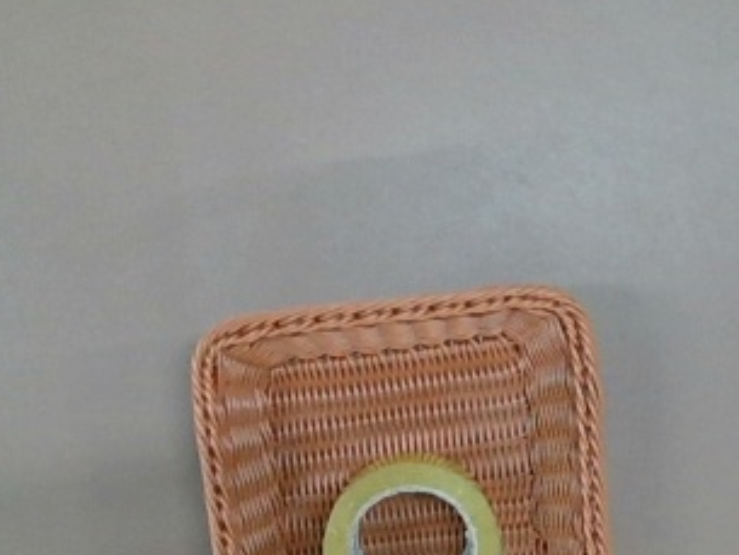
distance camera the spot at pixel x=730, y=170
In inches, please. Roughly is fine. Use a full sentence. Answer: Seen from the camera, the spot at pixel x=730, y=170 lies at a depth of 24 inches.
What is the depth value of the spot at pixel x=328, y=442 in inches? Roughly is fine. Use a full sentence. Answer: In camera coordinates, the spot at pixel x=328, y=442 has a depth of 25 inches.
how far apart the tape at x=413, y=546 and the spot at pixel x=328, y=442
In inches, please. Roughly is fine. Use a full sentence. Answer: The direct distance between the tape at x=413, y=546 and the spot at pixel x=328, y=442 works out to 4 inches.
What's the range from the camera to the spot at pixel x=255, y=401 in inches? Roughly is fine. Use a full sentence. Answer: The spot at pixel x=255, y=401 appears at a camera distance of 24 inches.
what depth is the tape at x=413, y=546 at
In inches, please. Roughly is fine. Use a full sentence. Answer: The estimated depth of the tape at x=413, y=546 from the camera is 24 inches.
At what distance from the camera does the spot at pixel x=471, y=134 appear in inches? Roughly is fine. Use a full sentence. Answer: The spot at pixel x=471, y=134 appears at a camera distance of 24 inches.
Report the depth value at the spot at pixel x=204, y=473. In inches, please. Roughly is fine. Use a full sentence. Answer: The camera sees the spot at pixel x=204, y=473 at a depth of 22 inches.
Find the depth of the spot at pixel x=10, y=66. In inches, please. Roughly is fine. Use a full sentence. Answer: Relative to the camera, the spot at pixel x=10, y=66 sits at a depth of 25 inches.
